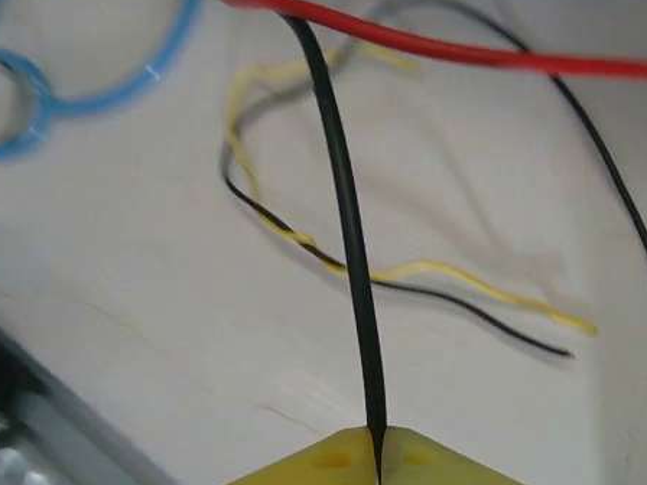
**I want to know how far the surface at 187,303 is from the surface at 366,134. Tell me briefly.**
~138 mm

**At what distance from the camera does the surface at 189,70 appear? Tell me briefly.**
Looks like 343 mm.

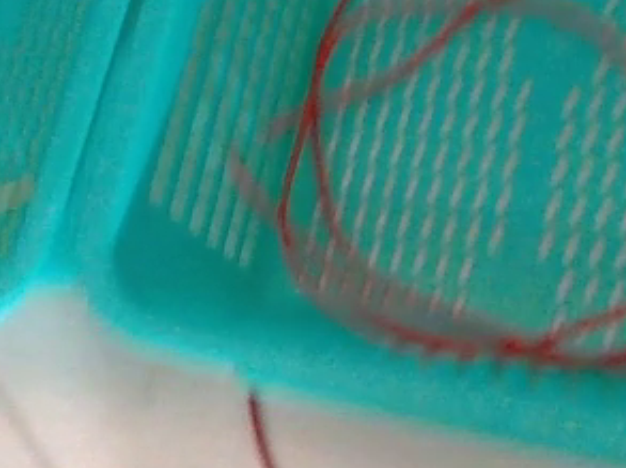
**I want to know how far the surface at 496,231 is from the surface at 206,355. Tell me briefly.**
~149 mm

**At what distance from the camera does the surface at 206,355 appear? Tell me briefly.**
Looks like 240 mm.

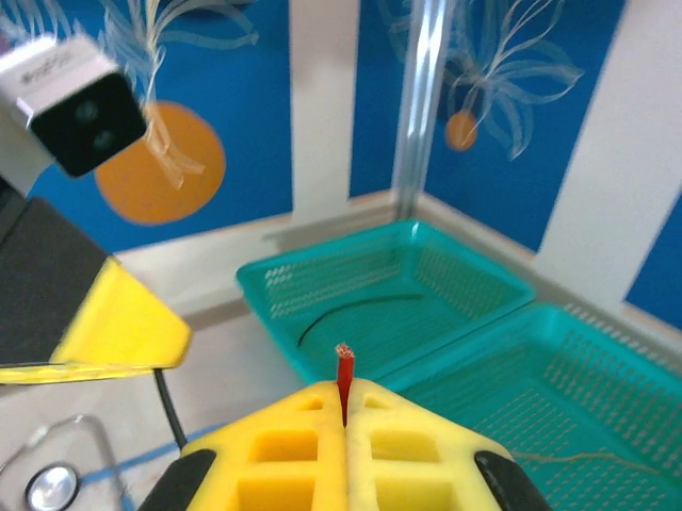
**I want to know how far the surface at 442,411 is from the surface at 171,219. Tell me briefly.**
~435 mm

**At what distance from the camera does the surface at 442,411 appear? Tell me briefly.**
Looks like 488 mm.

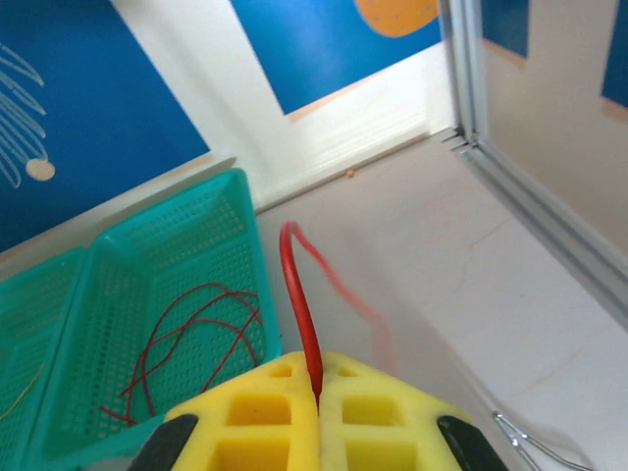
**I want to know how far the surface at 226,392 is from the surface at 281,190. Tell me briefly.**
~599 mm

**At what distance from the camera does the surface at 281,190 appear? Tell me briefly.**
Looks like 660 mm.

